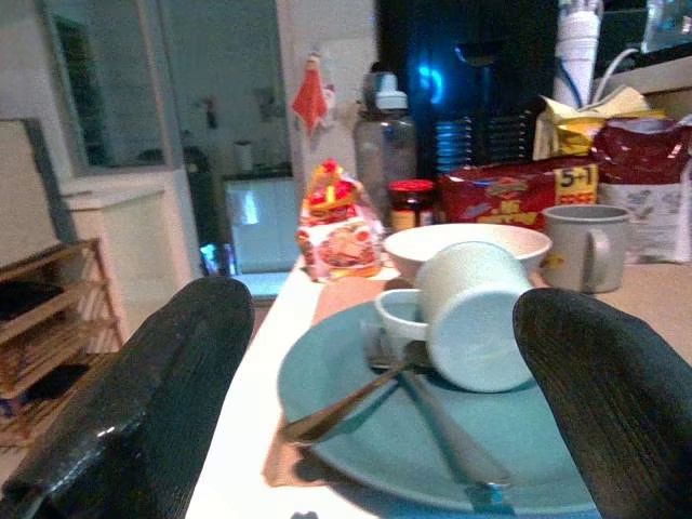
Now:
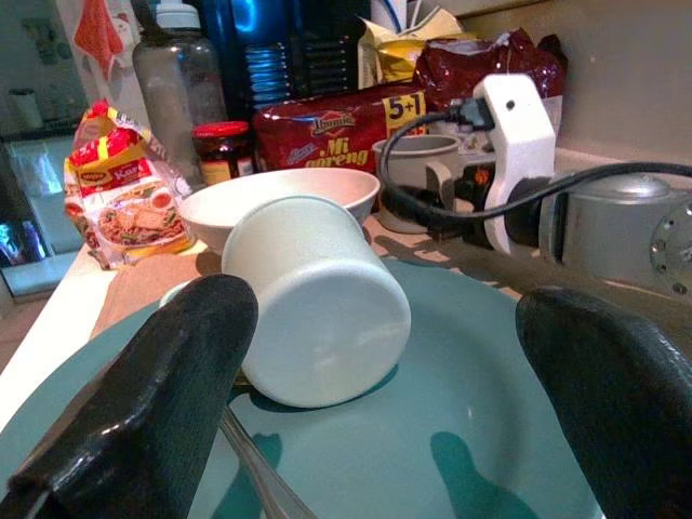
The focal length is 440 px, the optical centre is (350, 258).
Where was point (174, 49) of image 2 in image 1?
[385, 124]
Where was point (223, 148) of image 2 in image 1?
[411, 200]
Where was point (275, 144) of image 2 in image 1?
[455, 201]
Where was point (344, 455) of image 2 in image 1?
[497, 426]
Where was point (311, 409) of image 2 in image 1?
[471, 391]
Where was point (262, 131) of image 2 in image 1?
[445, 189]
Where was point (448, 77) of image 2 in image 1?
[624, 152]
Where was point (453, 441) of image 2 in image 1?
hidden
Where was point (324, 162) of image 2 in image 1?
[495, 219]
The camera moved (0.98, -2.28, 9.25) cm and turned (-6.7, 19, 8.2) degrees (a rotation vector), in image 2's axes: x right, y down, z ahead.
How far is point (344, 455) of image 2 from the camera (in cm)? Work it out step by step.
In image 1: (497, 426)
Lens distortion: small
Corrected for the turn = (497, 426) rotated by (6.7, -19, -8.2) degrees = (361, 351)
Parallax in y = 351 - 455 = -104 px
Pixels from centre = 351 - 258 = 93 px
Depth = (focal length × move down - pixels from centre × move ahead) / parallax = (440 × (-2.28) - 93 × 9.25) / (-104) = (-1003.2 - 860.25) / (-104) = -1863.45 / (-104) = 17.9 cm
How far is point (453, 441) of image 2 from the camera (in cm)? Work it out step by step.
In image 1: hidden, so can't triangulate
Estimated depth ≈ 17.8 cm
